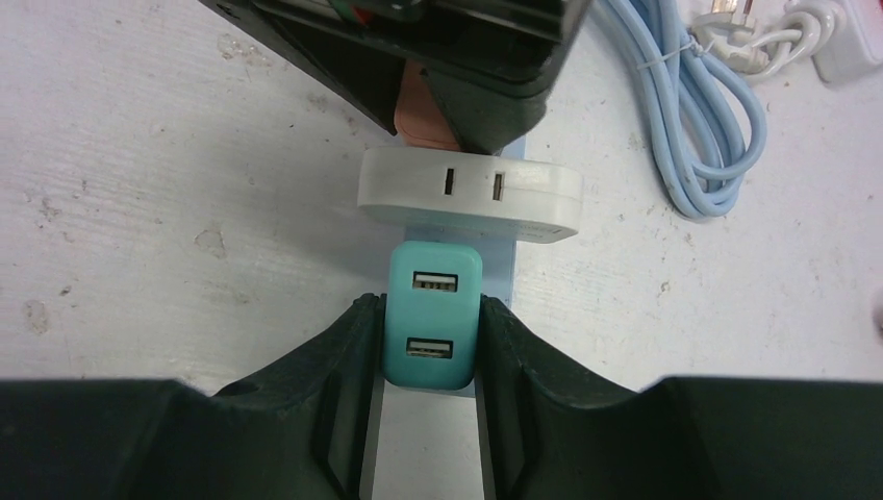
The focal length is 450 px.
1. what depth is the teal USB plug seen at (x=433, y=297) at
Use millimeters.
125 millimeters
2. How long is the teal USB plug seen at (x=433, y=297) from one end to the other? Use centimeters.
4.0 centimeters
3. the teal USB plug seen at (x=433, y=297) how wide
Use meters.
0.026 meters
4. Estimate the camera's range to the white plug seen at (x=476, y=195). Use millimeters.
122 millimeters
